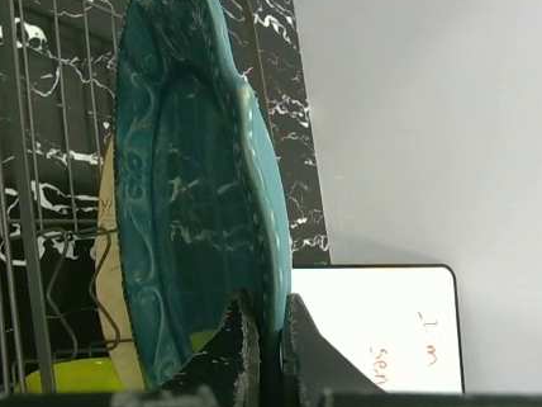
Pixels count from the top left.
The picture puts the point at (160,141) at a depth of 19.8 centimeters.
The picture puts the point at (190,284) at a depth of 18.4 centimeters.
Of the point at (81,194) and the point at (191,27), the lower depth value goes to the point at (191,27).
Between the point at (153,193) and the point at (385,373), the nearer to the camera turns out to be the point at (153,193).
